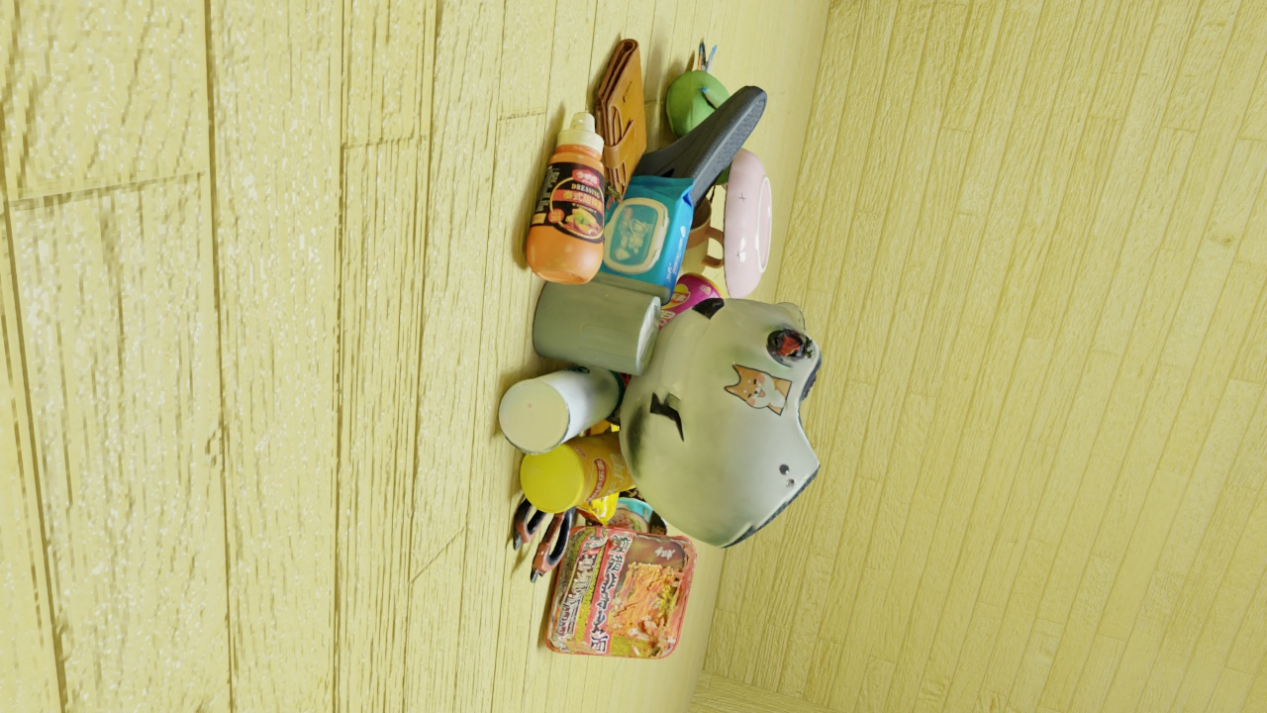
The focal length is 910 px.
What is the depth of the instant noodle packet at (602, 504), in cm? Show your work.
Edge pixels: (609, 423), (597, 523)
Actual span parallel to the image plane ≈ 12.5 cm
Apparent span = √((609 - 597)² + (523 - 423)²) = 101 px
Depth = focal length × actual span / apparent span = 910 × 12.5 / 101 = 112.6 cm
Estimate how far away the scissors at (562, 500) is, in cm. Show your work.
Edge pixels: (513, 524), (630, 483)
Actual span parallel to the image plane ≈ 13.7 cm
Apparent span = √((630 - 513)² + (524 - 483)²) = 124 px
Depth = focal length × actual span / apparent span = 910 × 13.7 / 124 = 100.5 cm
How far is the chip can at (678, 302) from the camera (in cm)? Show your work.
Edge pixels: (715, 284), (606, 419)
Actual span parallel to the image plane ≈ 21.1 cm
Apparent span = √((715 - 606)² + (419 - 284)²) = 174 px
Depth = focal length × actual span / apparent span = 910 × 21.1 / 174 = 110.4 cm
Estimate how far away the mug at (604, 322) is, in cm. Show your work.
Edge pixels: (534, 311), (656, 336)
Actual span parallel to the image plane ≈ 12.1 cm
Apparent span = √((656 - 534)² + (336 - 311)²) = 125 px
Depth = focal length × actual span / apparent span = 910 × 12.1 / 125 = 88.1 cm
